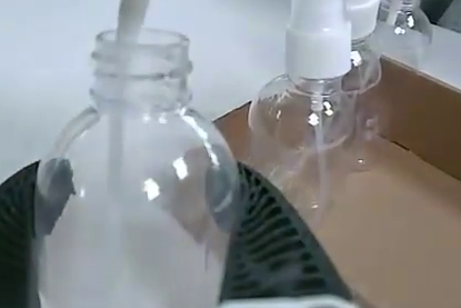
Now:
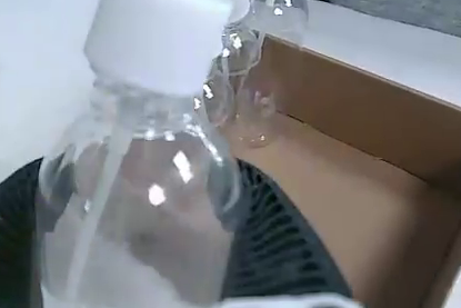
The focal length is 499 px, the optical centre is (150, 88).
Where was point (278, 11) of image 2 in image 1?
[399, 31]
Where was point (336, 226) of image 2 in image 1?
[439, 265]
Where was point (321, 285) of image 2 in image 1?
on the gripper
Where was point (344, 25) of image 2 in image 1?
[455, 49]
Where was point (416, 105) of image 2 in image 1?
out of view
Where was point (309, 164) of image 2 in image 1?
[412, 195]
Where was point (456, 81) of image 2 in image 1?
out of view
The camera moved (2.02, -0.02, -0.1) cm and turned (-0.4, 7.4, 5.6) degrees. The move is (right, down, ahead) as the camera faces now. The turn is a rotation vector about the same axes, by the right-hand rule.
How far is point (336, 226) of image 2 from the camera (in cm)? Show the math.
Match in image 1: (439, 265)
Lens distortion: small
With the camera's turn undone = (439, 265) rotated by (0.4, -7.4, -5.6) degrees = (372, 226)
Parallax in x = 372 - 336 = 36 px
Pixels from centre = 372 - 150 = 222 px
Depth = (focal length * move right - pixels from centre * move ahead) / parallax = (499 * 2.02 - 222 * (-0.1)) / 36 = (1007.98 - (-22.2)) / 36 = 1030.18 / 36 = 28.6 cm
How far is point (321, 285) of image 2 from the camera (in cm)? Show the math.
Match in image 1: it moves with the camera, so can't triangulate
Depth: about 8.2 cm
